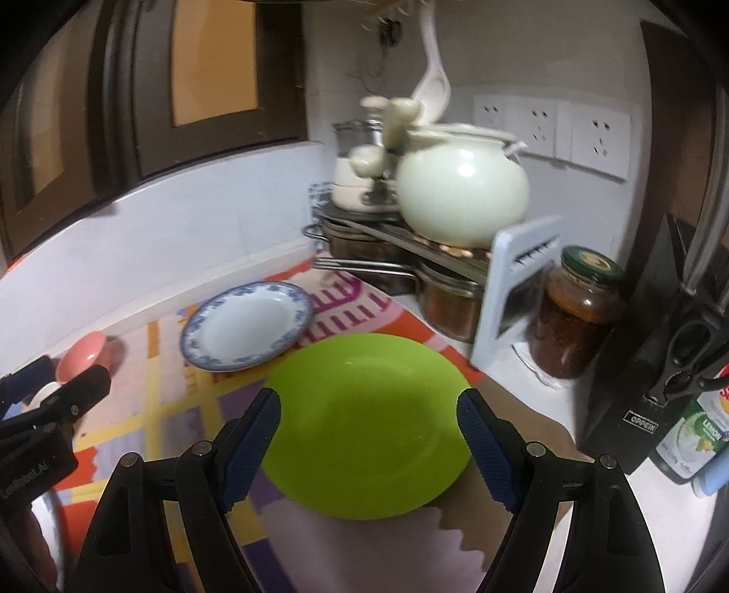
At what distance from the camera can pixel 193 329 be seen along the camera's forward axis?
38.7 cm

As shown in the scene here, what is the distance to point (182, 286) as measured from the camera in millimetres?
429

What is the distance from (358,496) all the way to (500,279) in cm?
21.7

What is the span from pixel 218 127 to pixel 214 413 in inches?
19.20

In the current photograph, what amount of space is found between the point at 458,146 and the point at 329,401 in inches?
11.19

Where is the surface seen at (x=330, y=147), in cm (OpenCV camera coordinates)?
(-7.6, -32.3, 47.4)

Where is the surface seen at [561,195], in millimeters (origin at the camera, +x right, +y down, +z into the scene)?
(268, -164, 298)

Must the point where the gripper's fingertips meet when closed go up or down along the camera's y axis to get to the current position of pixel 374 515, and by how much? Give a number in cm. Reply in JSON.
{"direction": "down", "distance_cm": 11.5}

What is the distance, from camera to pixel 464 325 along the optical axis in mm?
339

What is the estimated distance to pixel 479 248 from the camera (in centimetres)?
27.6

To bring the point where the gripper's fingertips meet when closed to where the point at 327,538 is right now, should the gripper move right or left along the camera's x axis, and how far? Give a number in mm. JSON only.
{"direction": "left", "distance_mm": 34}

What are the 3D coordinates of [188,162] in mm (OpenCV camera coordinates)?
(-335, -281, 385)

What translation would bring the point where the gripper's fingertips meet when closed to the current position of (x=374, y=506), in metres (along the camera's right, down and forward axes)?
(0.003, 0.112, 0.051)

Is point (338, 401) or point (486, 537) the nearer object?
point (486, 537)

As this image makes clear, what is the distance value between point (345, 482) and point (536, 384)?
239 millimetres

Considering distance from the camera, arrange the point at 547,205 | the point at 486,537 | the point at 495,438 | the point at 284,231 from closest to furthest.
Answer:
the point at 495,438 → the point at 486,537 → the point at 547,205 → the point at 284,231

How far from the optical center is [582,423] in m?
0.227

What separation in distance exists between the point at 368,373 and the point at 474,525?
19.9cm

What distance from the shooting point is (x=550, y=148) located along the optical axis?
273mm

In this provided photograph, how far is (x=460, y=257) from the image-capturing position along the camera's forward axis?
27.5cm

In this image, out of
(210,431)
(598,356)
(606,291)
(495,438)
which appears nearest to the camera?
(495,438)

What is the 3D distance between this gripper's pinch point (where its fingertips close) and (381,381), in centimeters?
18.0

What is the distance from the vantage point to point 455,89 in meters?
0.339

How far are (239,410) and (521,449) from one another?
0.951 feet

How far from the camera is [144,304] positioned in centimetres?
39.2

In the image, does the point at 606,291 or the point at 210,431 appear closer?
the point at 606,291
